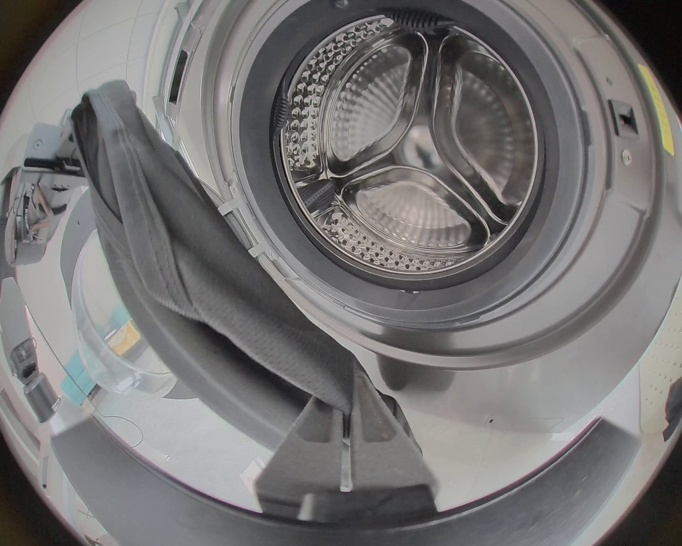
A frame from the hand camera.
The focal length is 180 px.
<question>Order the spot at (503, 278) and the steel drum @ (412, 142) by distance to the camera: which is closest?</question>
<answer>It looks like the spot at (503, 278) is nearer.</answer>
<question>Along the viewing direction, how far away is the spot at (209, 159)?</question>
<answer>It's roughly 21.1cm from the lens.</answer>
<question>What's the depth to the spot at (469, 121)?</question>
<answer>It's roughly 23.3cm from the lens.</answer>
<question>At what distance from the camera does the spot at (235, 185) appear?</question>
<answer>The spot at (235, 185) sits about 22.7cm away.</answer>
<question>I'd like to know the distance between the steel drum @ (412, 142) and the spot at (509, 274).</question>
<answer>Estimated: 32.2cm.</answer>
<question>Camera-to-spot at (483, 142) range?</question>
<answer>I'd estimate 24.2cm.</answer>
